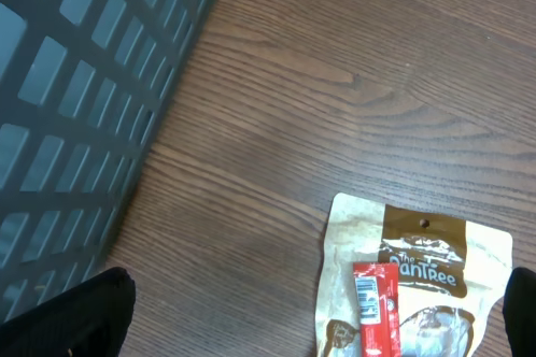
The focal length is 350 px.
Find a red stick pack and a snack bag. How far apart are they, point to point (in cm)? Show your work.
Red stick pack: pixel (375, 275), depth: about 26.0 cm
Snack bag: pixel (449, 253), depth: about 27.7 cm
Difference in the image plane: about 6.3 cm
Depth difference = 27.7 - 26.0 = 1.7 cm
Straight-line distance = sqrt(difference in the image plane^2 + depth difference^2) = sqrt(6.3^2 + 1.7^2) = 6.5 cm
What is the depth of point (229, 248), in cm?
28.9
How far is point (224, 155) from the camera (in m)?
0.30
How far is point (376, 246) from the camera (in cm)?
27.6
